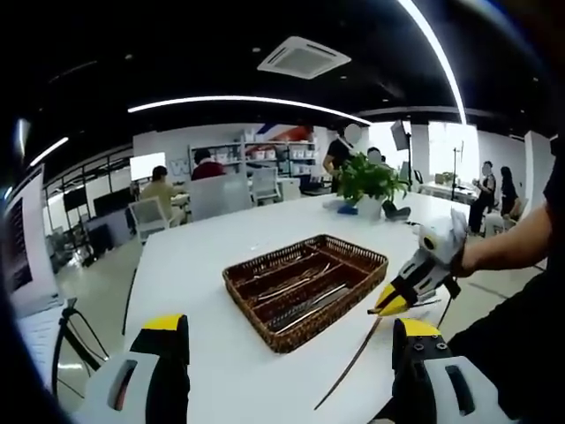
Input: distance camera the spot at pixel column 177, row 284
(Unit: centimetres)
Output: 44.9
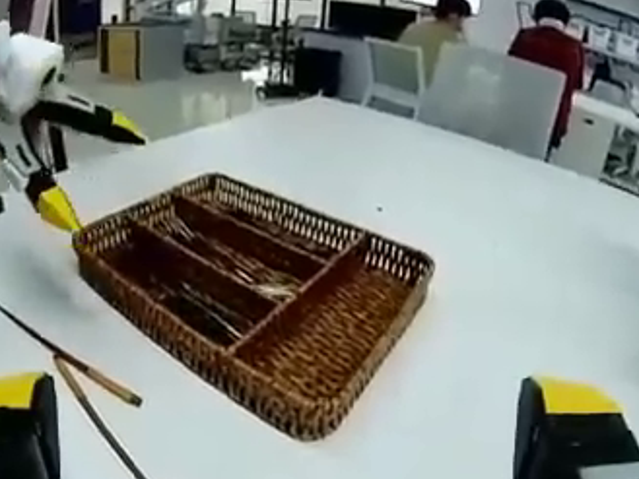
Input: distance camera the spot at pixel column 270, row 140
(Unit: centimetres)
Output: 89.4
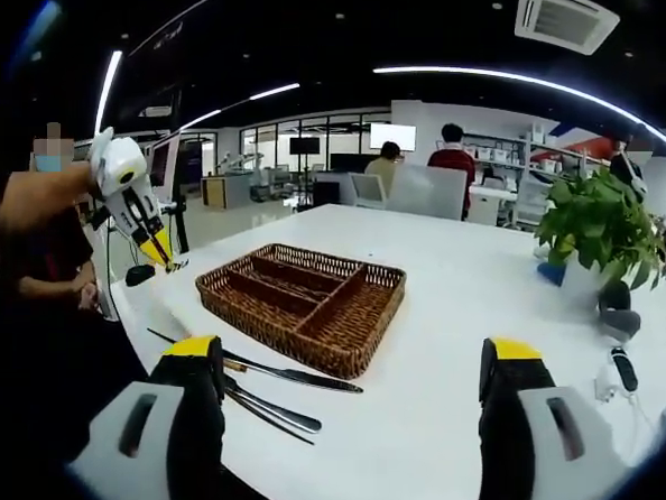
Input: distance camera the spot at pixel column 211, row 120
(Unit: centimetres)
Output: 458.6
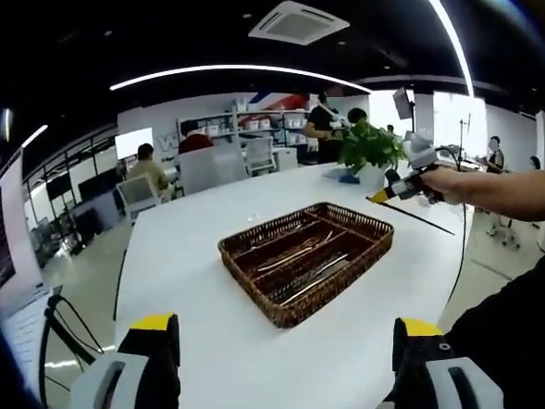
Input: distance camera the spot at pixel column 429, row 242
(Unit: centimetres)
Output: 39.9
